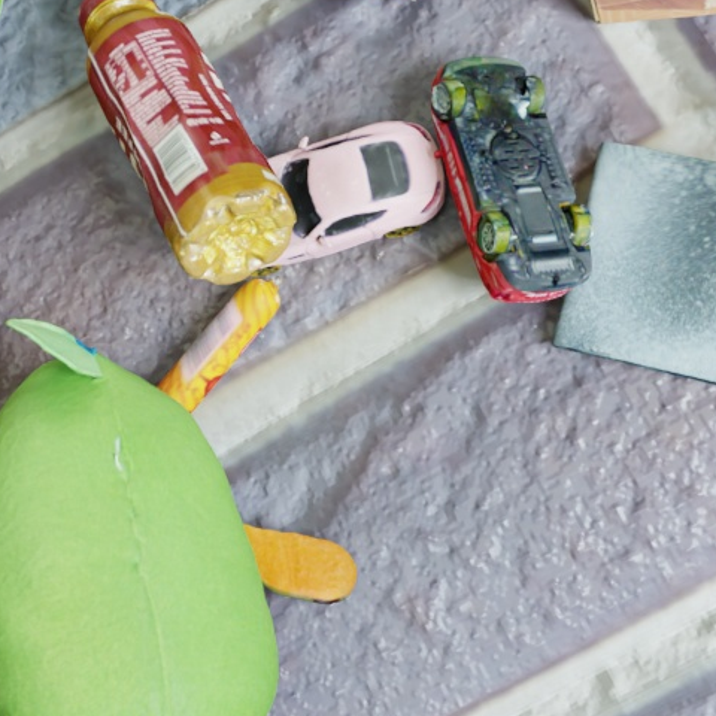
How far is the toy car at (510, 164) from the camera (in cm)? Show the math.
Endpoints: (468, 58), (553, 299)
Actual size ≈ 11.5 cm
Apparent size = √((553 - 468)² + (299 - 58)²) = 256 px
Focal length ≈ 1370 px
Distance = focal length · actual size / apparent size = 1370 · 11.5 / 256 = 61.5 cm
